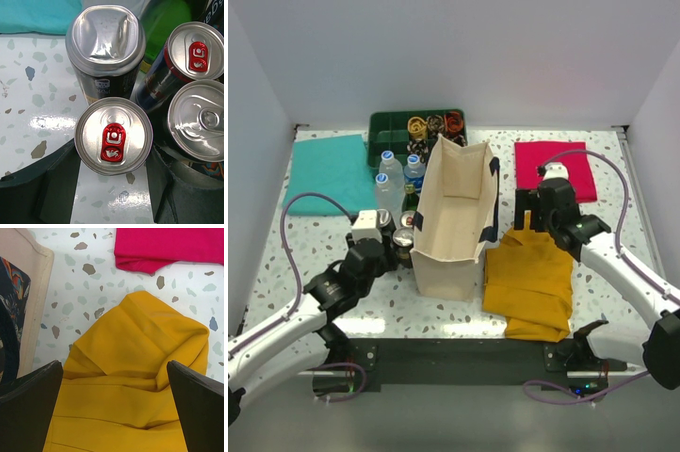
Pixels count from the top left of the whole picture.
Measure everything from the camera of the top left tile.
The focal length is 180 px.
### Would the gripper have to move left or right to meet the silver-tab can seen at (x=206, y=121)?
Right, I think.

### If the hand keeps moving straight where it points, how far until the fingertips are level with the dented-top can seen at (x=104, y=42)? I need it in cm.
The dented-top can seen at (x=104, y=42): 2.9 centimetres.

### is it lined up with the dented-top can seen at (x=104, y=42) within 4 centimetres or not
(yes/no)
no

